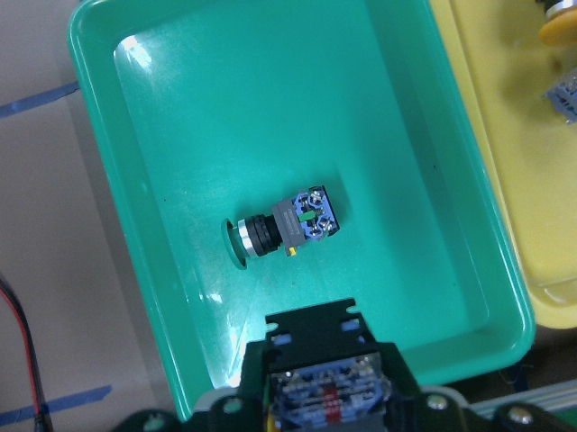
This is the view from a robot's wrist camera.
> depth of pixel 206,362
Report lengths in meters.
I'd estimate 0.317 meters.
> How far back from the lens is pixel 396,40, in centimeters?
Somewhere near 30.2 centimeters.
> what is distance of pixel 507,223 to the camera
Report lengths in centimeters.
It's 27.4 centimeters away.
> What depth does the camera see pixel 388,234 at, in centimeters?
About 30.4 centimeters from the camera.
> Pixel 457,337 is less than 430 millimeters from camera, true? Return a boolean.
True
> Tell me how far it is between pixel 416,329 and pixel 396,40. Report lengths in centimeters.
About 20.9 centimeters apart.
